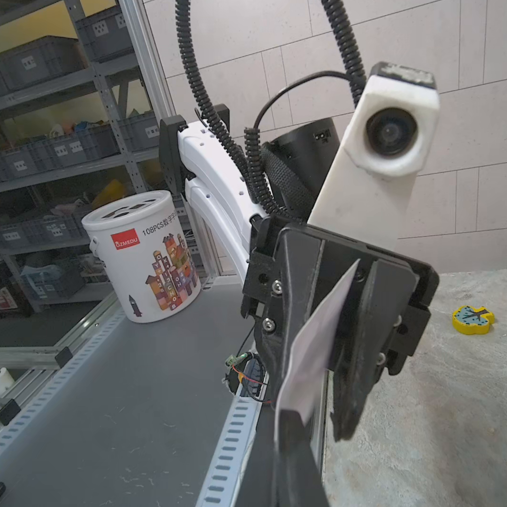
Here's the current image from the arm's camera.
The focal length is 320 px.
the white bucket span (millimeters) = 264
